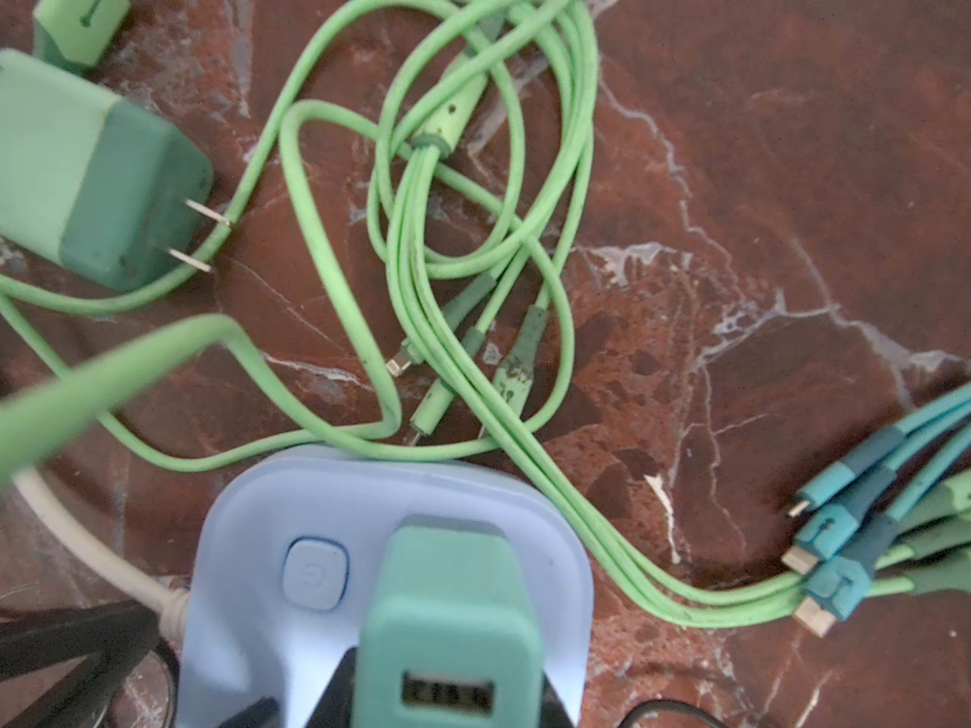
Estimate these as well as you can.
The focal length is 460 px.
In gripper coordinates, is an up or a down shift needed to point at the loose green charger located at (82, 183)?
up
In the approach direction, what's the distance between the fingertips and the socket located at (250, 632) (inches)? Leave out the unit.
0.6
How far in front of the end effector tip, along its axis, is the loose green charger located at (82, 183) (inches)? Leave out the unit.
2.4
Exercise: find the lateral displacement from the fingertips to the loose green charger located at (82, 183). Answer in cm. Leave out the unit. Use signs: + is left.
+8.2
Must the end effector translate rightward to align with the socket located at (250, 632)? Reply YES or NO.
NO
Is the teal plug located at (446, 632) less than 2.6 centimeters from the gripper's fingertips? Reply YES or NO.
NO
